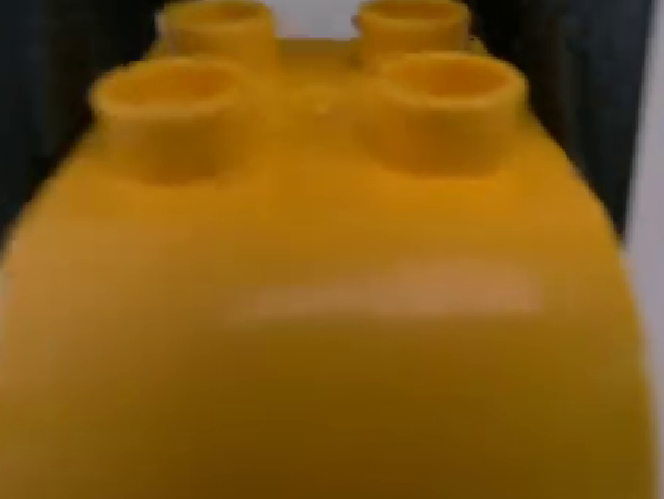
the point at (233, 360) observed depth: 5 cm
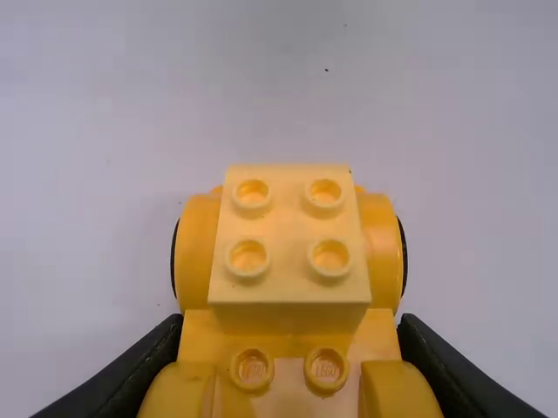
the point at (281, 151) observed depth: 13 cm
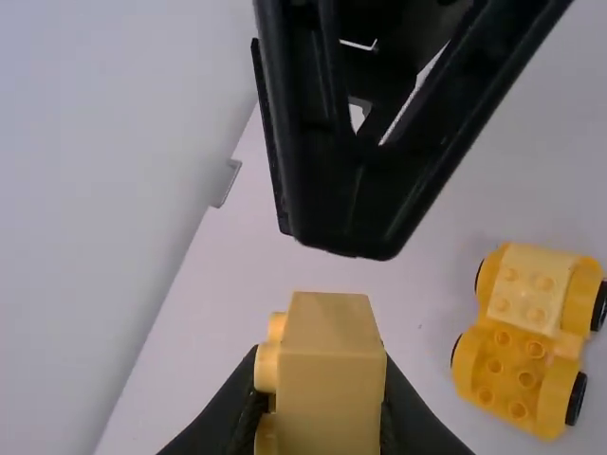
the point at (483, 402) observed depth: 20 cm
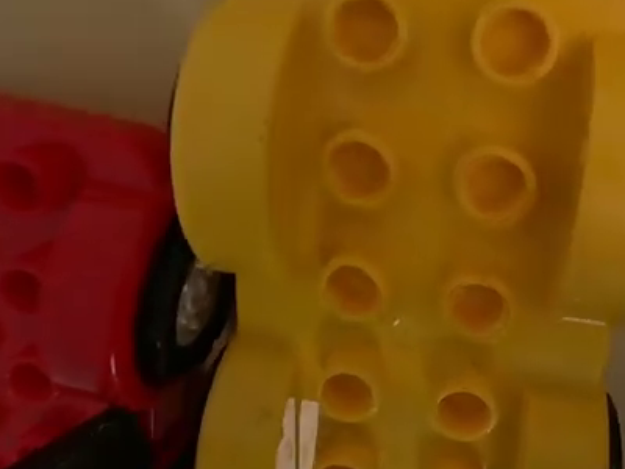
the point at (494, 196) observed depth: 7 cm
